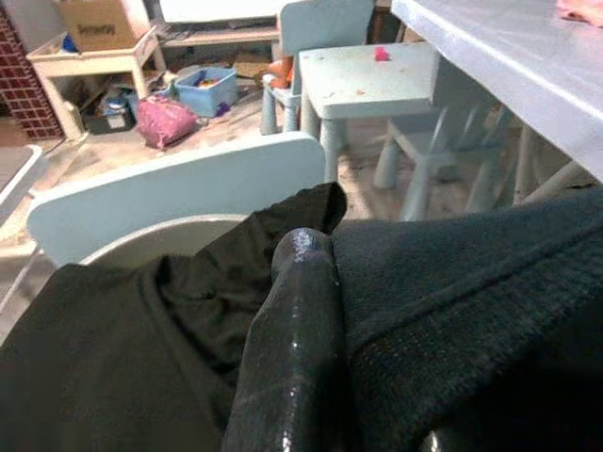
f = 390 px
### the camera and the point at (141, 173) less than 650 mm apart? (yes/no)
Yes.

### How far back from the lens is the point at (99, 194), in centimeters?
45.8 cm.

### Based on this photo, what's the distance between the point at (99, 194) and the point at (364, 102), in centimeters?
76.4 cm.

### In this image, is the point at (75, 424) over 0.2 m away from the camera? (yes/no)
Yes.

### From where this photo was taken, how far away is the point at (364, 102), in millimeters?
1029 mm.

